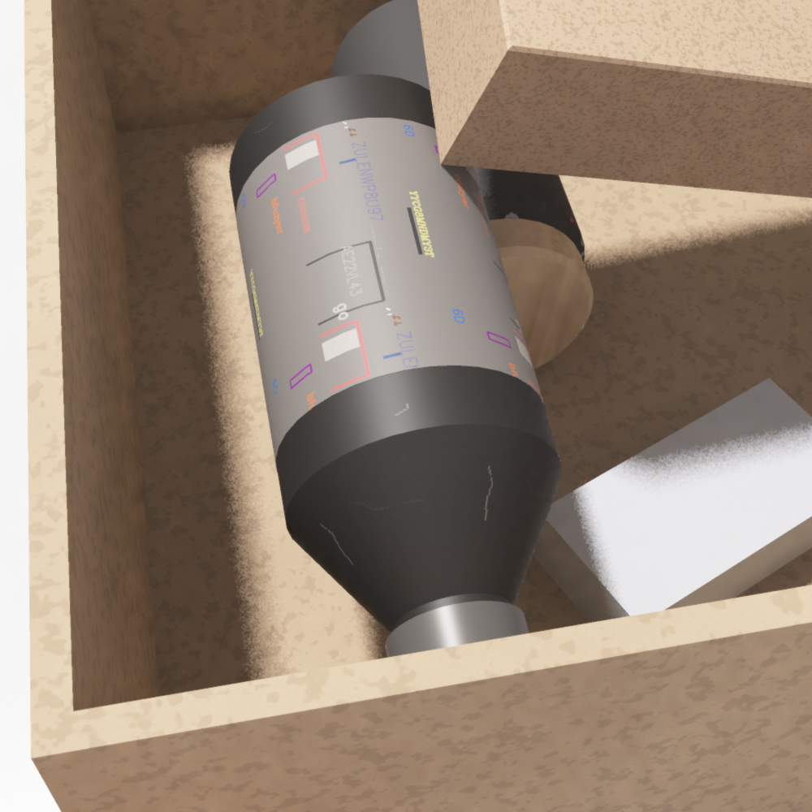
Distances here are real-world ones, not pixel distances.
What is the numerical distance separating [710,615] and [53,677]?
0.109 m

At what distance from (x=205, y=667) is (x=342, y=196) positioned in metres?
0.130

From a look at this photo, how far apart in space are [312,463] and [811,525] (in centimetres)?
15.1

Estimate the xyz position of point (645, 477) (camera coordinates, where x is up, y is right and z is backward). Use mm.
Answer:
(-19, 65, -352)

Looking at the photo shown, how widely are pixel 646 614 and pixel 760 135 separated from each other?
0.476ft

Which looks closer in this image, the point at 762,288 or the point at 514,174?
the point at 514,174

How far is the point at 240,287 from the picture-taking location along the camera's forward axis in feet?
1.399

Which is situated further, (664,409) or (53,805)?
(664,409)

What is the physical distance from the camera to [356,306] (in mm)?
282

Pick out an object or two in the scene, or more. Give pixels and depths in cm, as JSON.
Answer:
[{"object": "block", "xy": [688, 512], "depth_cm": 34.5}]

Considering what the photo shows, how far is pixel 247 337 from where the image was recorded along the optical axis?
0.413 meters

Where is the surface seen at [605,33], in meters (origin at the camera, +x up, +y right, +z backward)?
(0.081, 0.043, -0.283)

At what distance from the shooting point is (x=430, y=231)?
295 millimetres

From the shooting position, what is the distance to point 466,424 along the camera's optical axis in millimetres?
266

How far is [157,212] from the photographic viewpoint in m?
0.449

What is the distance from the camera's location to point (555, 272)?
363 millimetres

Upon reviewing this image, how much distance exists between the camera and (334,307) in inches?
11.18

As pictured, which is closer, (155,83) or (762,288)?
(762,288)
